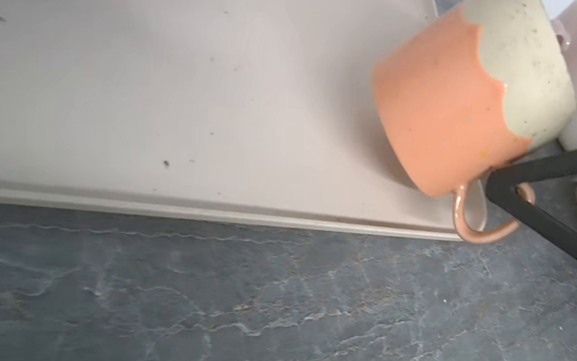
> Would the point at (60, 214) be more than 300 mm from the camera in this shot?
no
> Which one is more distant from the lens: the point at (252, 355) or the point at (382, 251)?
the point at (382, 251)
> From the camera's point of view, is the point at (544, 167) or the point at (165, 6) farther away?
the point at (165, 6)
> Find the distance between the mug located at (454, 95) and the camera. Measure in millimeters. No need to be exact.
199 mm
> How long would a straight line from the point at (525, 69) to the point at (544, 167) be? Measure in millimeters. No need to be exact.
49 mm
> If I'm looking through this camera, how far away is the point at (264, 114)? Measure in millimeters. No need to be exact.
257 mm
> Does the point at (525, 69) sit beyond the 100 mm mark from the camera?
yes
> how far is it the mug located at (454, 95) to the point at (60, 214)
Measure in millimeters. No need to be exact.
182 mm
